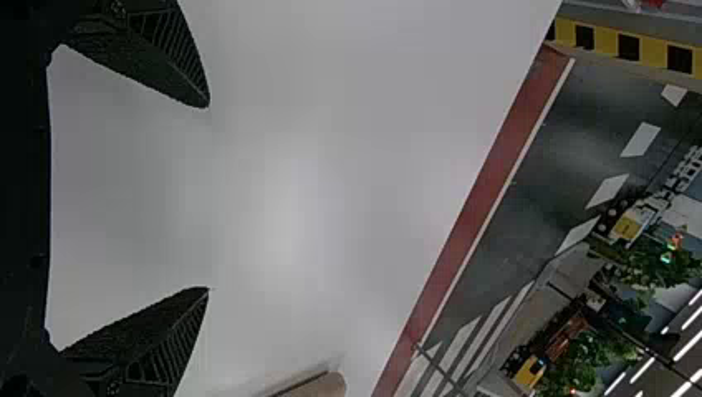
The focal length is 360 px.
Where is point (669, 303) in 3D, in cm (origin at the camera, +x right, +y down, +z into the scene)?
(807.0, 270.5, 899.8)

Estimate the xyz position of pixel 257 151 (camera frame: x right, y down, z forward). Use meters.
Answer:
(-0.065, -0.032, 0.248)

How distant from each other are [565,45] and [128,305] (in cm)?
216.6

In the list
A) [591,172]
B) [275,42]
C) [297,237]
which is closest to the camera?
[275,42]

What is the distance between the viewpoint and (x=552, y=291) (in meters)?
7.299

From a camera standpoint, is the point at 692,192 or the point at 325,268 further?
the point at 692,192

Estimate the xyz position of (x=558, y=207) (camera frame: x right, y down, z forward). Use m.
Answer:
(2.571, 0.131, 4.415)

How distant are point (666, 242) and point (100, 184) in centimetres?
1075.4

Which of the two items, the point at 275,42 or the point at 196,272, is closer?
the point at 275,42

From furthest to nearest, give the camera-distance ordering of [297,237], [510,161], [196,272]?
1. [510,161]
2. [297,237]
3. [196,272]

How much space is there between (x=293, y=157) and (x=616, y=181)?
7.493 m

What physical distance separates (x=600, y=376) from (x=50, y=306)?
42.296ft

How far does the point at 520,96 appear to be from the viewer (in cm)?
224.6

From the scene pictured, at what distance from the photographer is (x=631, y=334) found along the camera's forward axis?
516.9 cm

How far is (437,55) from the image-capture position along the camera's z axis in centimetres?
31.5

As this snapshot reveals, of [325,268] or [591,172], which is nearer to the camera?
[325,268]

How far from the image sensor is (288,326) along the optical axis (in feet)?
1.273

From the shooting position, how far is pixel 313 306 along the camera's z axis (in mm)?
400

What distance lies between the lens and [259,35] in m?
0.208

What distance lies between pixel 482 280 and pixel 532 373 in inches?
208.29

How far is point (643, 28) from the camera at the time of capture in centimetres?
150.5

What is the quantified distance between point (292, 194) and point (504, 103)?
29.9cm

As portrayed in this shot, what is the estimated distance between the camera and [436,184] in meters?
0.434
